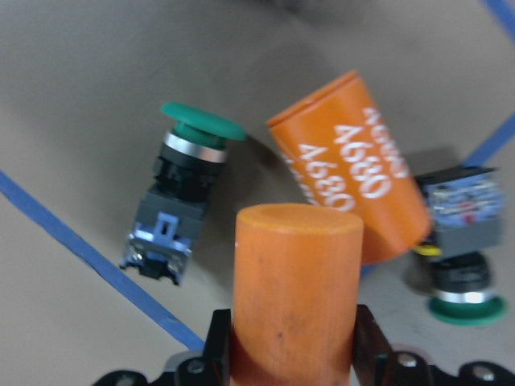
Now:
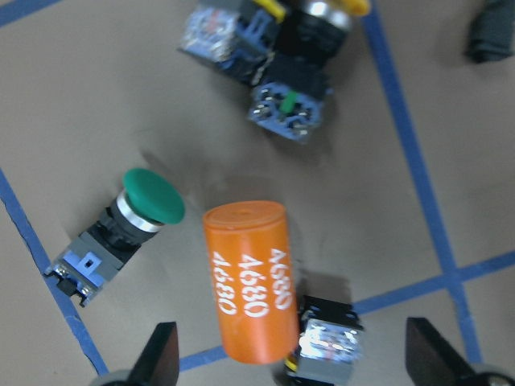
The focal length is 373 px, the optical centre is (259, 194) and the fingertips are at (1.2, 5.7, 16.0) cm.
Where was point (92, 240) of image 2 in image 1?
[158, 198]
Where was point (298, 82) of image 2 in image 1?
out of view
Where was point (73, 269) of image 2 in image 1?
[150, 244]
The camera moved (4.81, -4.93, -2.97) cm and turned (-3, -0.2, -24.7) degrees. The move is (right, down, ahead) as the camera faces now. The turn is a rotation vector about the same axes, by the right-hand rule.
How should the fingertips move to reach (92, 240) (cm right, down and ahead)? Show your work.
Match in image 1: (158, 198)
Lens distortion: small
Without the rotation = (158, 198) rotated by (3, 0.2, 24.7) degrees = (171, 137)
Disparity in y = 137 - 240 = -103 px
Pixels from centre = 137 - 194 = -57 px
Depth = (focal length * move down - pixels from centre * move ahead) / disparity = (373 * (-4.93) - (-57) * (-2.97)) / (-103) = (-1838.89 - 169.29) / (-103) = -2008.18 / (-103) = 19.5 cm
Right of the camera = (x - centre x) * depth / focal length = (92 - 259) * 19.5 / 373 = -8.7 cm
Down from the camera = (y - centre y) * depth / focal length = (240 - 194) * 19.5 / 373 = 2.4 cm
From the fingertips = (right, down, depth) - fingertips = (-8.7, 2.4, 19.5) - (1.2, 5.7, 16.0) = (-9.9, -3.3, 3.5) cm
Between the fingers? no
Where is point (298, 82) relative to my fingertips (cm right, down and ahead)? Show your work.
Match in image 1: out of view, so can't triangulate
Depth ~ 18.3 cm
Right of the camera = (x - centre x) * depth / focal length = (298 - 259) * 18.3 / 373 = 1.9 cm
Down from the camera = (y - centre y) * depth / focal length = (82 - 194) * 18.3 / 373 = -5.5 cm
From the fingertips = (right, down, depth) - fingertips = (1.9, -5.5, 18.3) - (1.2, 5.7, 16.0) = (0.7, -11.2, 2.3) cm
Between the fingers? no
